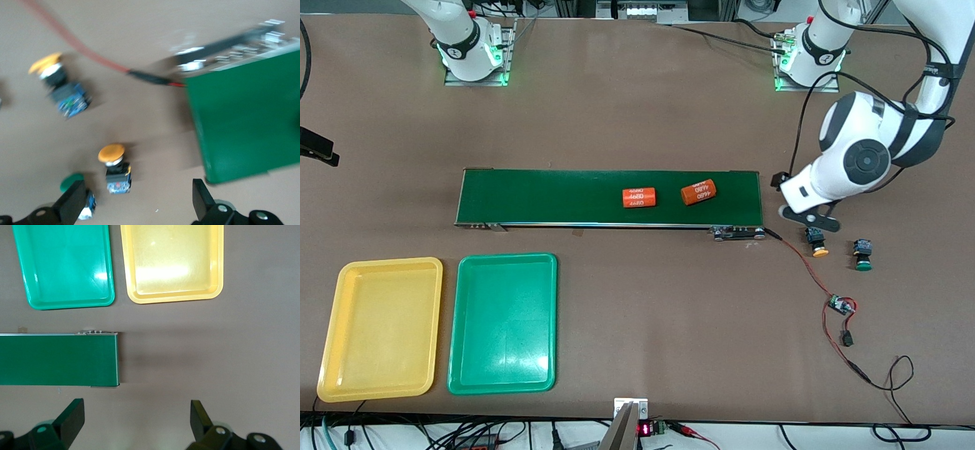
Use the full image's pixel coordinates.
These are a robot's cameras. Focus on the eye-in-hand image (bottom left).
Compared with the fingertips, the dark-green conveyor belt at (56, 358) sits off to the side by 25.0 cm left.
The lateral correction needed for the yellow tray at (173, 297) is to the right.
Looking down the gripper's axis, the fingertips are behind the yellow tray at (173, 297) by 36.5 cm.
